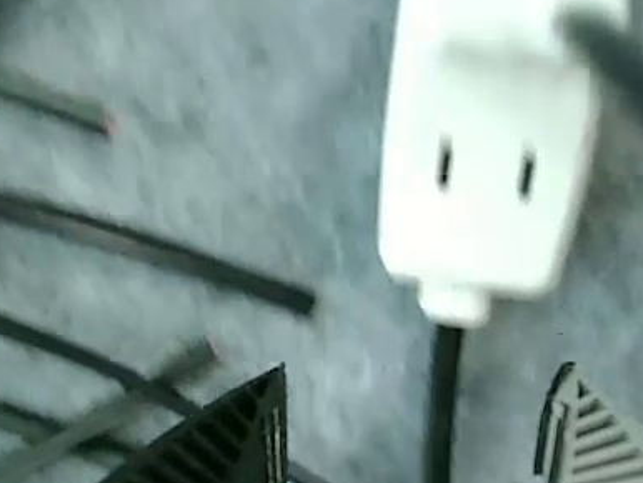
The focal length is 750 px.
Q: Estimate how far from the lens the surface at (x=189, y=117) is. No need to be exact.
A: Its depth is about 13 cm.
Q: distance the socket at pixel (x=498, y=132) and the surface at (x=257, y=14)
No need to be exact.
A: Somewhere around 5 cm.
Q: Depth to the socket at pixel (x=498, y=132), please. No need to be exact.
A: Approximately 11 cm.
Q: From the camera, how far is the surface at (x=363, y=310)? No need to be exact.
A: The camera is 14 cm from the surface at (x=363, y=310).
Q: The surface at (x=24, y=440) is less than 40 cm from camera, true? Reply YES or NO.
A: YES
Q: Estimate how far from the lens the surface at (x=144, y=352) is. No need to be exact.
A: About 15 cm from the camera.
